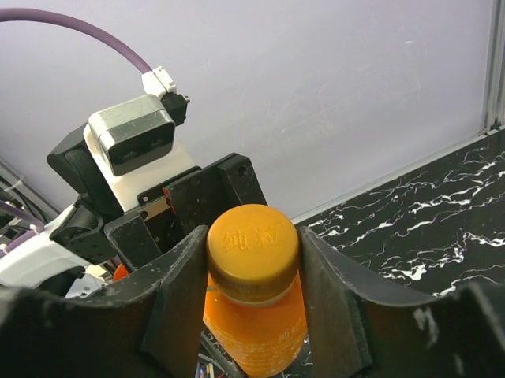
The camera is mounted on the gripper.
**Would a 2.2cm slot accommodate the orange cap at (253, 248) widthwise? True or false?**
False

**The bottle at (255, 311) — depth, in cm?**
13.4

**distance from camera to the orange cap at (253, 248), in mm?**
126

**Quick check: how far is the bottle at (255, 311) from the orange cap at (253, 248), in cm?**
3.0

